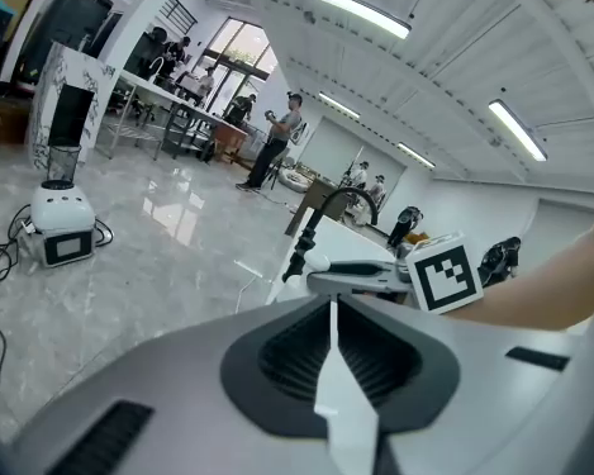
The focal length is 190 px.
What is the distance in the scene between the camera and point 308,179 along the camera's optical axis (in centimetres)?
437.7

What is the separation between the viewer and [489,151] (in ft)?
7.241

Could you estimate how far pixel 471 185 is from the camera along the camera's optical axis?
3.263 meters

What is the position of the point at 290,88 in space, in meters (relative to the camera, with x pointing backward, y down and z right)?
(-3.932, -3.701, -0.297)

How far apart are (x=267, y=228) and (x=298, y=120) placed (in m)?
1.786

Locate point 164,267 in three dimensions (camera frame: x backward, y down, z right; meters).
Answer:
(-1.012, 0.189, -0.744)

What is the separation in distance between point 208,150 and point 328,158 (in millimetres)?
2594

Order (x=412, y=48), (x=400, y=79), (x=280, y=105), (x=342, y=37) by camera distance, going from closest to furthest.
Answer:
(x=412, y=48), (x=342, y=37), (x=400, y=79), (x=280, y=105)

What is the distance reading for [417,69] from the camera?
5.575ft

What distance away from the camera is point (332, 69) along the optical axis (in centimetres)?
294.6

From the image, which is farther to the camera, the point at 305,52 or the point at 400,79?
the point at 305,52

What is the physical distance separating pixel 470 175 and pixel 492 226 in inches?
60.78

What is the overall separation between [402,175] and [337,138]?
1817mm

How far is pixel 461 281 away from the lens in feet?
0.468

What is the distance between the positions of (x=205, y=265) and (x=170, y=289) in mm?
320

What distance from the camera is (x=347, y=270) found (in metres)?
0.259

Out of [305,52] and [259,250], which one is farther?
[305,52]

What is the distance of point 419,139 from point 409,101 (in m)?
1.240

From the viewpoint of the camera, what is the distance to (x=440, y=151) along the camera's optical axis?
134.81 inches

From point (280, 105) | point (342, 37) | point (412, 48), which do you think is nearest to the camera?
point (412, 48)

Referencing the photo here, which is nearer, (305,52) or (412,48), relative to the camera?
(412,48)

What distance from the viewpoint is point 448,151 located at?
3.293m

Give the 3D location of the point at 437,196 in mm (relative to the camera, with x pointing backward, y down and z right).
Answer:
(-3942, -929, 3534)
